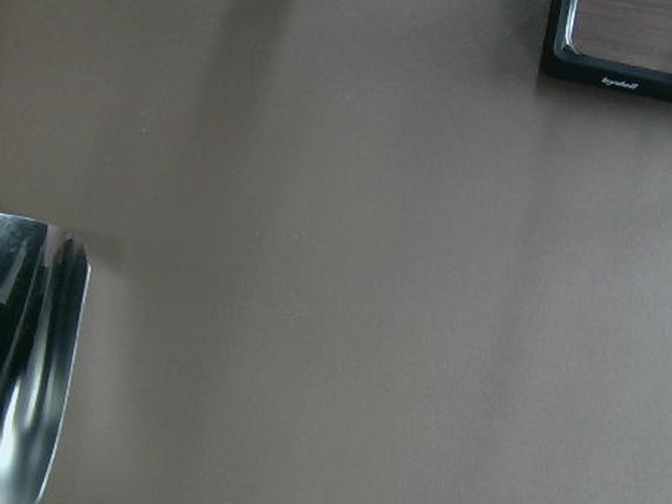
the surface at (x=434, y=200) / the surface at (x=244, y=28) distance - 11.3 centimetres
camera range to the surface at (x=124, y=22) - 30.7 centimetres
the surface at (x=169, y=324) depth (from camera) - 28.7 centimetres
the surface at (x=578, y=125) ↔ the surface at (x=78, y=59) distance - 22.0 centimetres
